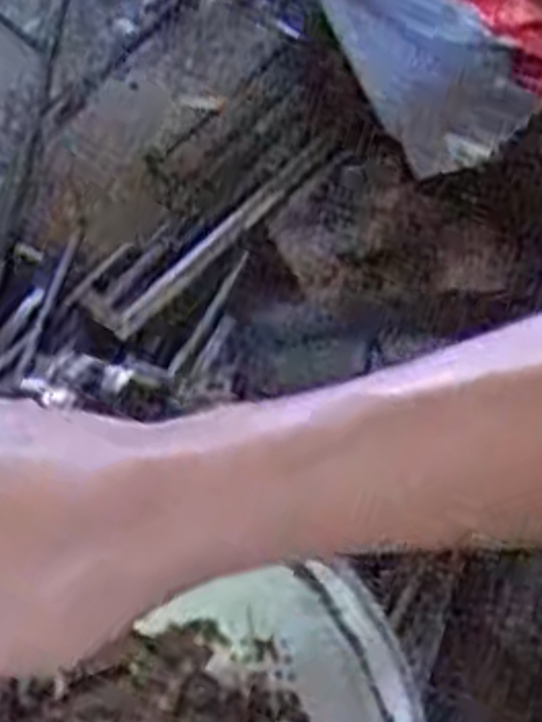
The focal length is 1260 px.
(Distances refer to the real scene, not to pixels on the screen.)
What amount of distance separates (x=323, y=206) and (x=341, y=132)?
5.3 cm

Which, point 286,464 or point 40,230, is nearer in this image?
point 286,464

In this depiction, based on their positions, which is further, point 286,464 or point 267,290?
point 267,290

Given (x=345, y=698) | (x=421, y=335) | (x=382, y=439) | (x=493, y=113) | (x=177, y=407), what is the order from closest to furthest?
1. (x=382, y=439)
2. (x=345, y=698)
3. (x=177, y=407)
4. (x=421, y=335)
5. (x=493, y=113)

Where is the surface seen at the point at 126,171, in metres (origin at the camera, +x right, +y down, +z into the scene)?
(-0.087, -0.115, 0.764)

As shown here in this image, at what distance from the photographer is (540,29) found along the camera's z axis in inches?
27.36

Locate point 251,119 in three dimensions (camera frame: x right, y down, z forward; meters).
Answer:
(-0.012, -0.150, 0.775)

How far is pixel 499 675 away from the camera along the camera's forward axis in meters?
0.529

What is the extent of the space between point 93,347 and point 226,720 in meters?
0.202

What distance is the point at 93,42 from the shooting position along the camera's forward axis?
0.839 meters

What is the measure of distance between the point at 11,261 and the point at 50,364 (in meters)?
0.100

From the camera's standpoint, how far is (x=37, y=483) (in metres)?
0.331

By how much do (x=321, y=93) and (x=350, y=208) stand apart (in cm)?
9.0

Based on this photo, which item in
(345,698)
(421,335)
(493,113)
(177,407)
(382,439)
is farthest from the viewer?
(493,113)

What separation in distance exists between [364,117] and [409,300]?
5.56 inches

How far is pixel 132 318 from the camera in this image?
0.655 metres

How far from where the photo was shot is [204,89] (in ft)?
2.625

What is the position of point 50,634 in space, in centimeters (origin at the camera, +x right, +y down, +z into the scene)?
(-5.6, 6.9, 33.2)

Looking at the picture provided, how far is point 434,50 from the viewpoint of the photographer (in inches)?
27.05

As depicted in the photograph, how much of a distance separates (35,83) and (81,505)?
1.774 feet

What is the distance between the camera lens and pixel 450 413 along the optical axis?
1.023 ft

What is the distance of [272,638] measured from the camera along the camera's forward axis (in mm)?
512
